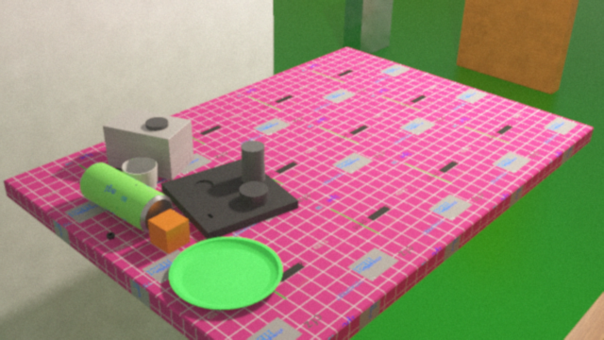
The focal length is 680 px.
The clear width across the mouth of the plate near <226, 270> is 12.5 cm.
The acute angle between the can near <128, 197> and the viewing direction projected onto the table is 52°.
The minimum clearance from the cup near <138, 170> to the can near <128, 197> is 0.6 cm.
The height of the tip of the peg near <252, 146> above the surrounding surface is 5.4 cm.
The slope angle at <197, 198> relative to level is 0°.
